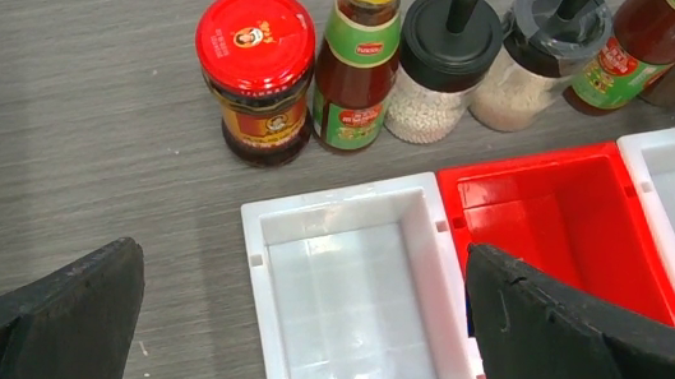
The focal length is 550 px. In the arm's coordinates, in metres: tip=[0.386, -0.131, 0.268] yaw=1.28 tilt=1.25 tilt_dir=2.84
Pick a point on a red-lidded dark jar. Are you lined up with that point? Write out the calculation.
Red-lidded dark jar: pixel (254, 31)
Spot straight below the gripper: (298, 342)
Error right in the image: about -0.026 m
Error up in the image: about 0.150 m
Image right, in the arm's axes = (cos(yaw), sin(yaw)) = (cos(1.28), sin(1.28)) = (0.287, 0.958)
Image up, in the arm's axes = (-sin(yaw), cos(yaw)) = (-0.958, 0.287)
Move = error right * image right + error up * image up = -0.026 * (0.287, 0.958) + 0.150 * (-0.958, 0.287) = (-0.151, 0.018) m
Goal = tip + move = (0.386, -0.131) + (-0.151, 0.018) = (0.235, -0.113) m
Length of the move = sqrt((-0.151)^2 + 0.018^2) = 0.152 m
Lined up (within 0.02 m)? 0.152 >= 0.02, so no
